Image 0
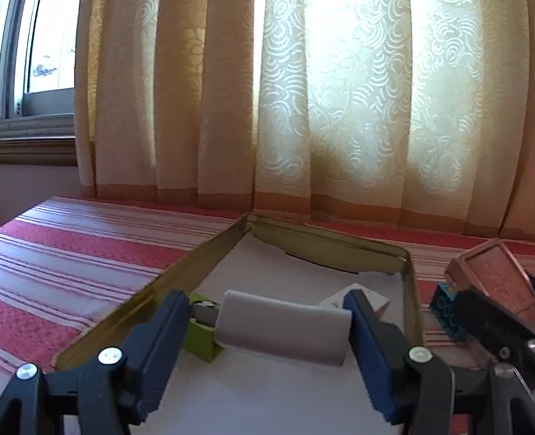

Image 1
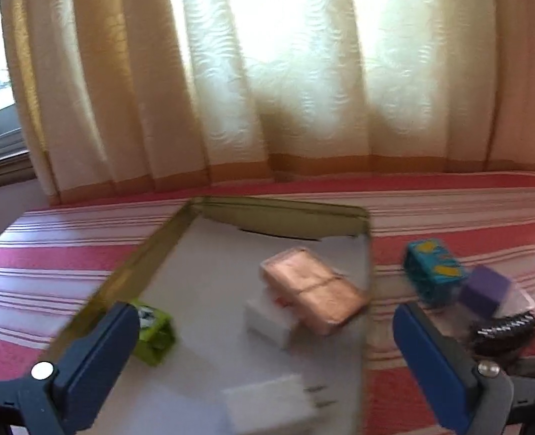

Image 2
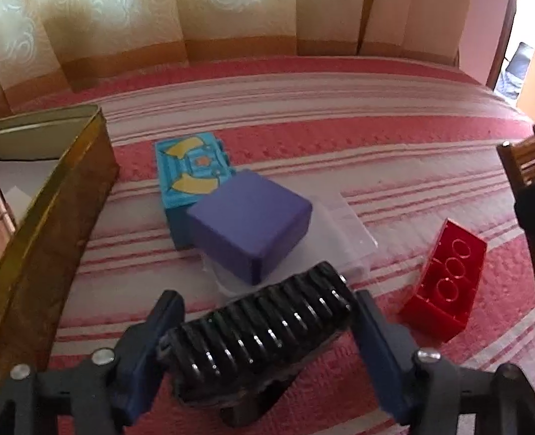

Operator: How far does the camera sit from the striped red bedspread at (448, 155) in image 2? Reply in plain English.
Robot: The depth at the striped red bedspread at (448, 155) in image 2 is 244 millimetres.
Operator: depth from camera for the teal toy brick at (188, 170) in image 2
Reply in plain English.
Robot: The distance from the camera to the teal toy brick at (188, 170) in image 2 is 159 millimetres.
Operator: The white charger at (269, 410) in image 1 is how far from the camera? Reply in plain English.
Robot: As far as I can tell, the white charger at (269, 410) in image 1 is 145 millimetres from the camera.
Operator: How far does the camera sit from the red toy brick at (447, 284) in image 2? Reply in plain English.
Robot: The distance from the camera to the red toy brick at (447, 284) in image 2 is 127 millimetres.
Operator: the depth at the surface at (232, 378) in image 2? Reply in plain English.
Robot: In camera coordinates, the surface at (232, 378) in image 2 has a depth of 75 millimetres.
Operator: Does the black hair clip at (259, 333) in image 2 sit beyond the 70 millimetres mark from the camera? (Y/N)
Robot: Y
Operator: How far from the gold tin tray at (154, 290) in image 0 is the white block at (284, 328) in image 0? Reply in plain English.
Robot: The distance separating the white block at (284, 328) in image 0 and the gold tin tray at (154, 290) in image 0 is roughly 145 millimetres.
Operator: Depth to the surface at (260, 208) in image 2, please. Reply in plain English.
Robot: The camera sees the surface at (260, 208) in image 2 at a depth of 122 millimetres.
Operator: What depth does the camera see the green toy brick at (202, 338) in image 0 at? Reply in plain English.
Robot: The z-distance from the camera to the green toy brick at (202, 338) in image 0 is 194 millimetres.
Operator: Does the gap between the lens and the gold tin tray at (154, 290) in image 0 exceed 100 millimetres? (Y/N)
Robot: Y
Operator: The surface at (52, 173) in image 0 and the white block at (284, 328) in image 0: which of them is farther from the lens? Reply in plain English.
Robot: Of the surface at (52, 173) in image 0 and the white block at (284, 328) in image 0, the camera is farther from the surface at (52, 173) in image 0.
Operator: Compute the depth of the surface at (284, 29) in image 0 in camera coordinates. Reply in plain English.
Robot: The surface at (284, 29) in image 0 lies at roughly 368 millimetres from the camera.
